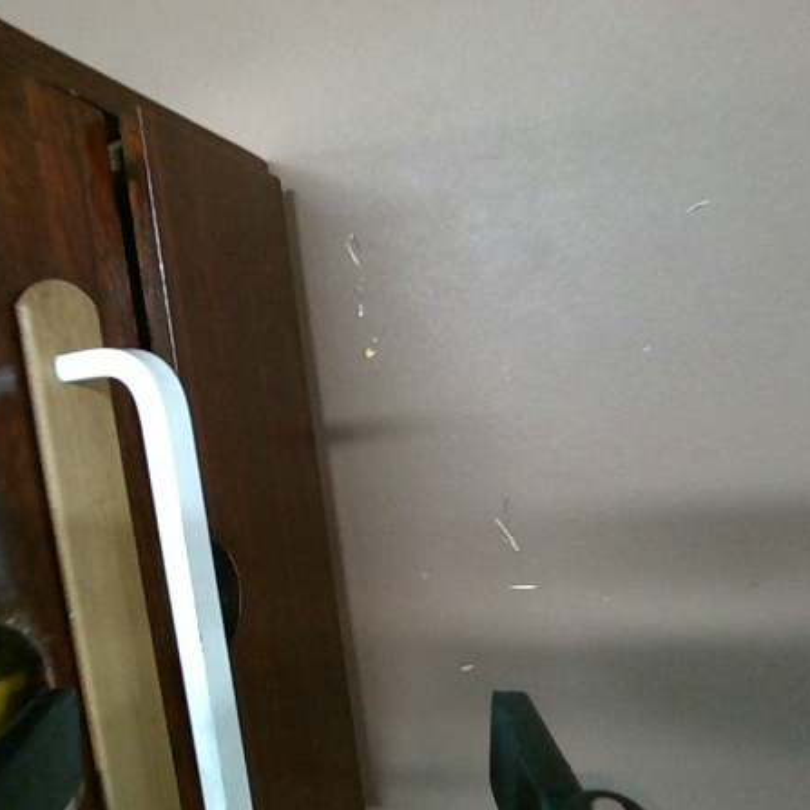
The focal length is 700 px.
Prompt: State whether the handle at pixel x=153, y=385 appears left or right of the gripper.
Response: left

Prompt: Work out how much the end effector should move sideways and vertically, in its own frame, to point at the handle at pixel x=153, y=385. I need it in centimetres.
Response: left 3.4 cm, up 7.5 cm

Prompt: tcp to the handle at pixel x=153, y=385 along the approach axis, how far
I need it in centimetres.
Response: ~2.0 cm

